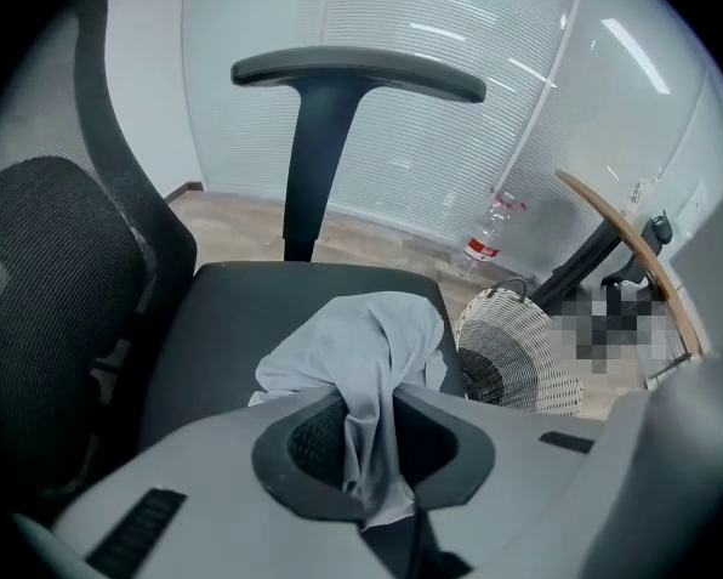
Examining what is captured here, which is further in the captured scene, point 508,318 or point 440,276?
point 440,276

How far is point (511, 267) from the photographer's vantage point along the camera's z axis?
1.157 meters

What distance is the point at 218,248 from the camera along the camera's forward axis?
0.895m

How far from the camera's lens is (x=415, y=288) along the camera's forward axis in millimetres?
287

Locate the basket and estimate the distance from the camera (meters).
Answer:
[524,345], 0.455 meters

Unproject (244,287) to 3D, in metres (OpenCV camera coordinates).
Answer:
(-0.183, -0.004, 0.260)

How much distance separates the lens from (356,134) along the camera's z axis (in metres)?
0.838

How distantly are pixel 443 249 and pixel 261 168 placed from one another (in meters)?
1.412

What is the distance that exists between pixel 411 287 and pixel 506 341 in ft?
1.607

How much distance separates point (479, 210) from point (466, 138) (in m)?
0.433

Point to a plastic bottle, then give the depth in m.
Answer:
(488, 240), 0.838 m

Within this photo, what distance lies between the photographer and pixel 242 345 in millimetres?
213

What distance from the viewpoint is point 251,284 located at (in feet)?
0.862

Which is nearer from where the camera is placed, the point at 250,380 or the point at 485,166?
the point at 250,380

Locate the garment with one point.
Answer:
[366,345]

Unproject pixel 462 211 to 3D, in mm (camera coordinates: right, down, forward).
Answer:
(631, -491, 1006)

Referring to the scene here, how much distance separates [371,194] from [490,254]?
31.52 inches

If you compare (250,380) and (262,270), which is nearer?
(250,380)

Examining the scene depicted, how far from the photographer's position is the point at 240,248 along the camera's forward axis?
913 millimetres

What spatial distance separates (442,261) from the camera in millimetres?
1091
